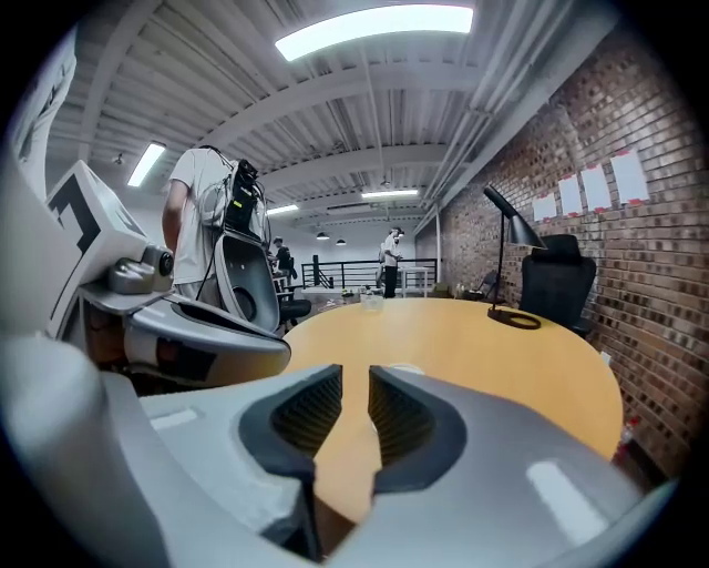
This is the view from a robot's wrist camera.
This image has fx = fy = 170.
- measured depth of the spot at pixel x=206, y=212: 57.1 cm
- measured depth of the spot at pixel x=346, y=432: 19.2 cm
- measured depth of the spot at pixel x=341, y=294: 463.6 cm
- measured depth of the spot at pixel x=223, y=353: 7.7 cm
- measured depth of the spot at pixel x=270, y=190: 309.5 cm
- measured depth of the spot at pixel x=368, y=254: 477.8 cm
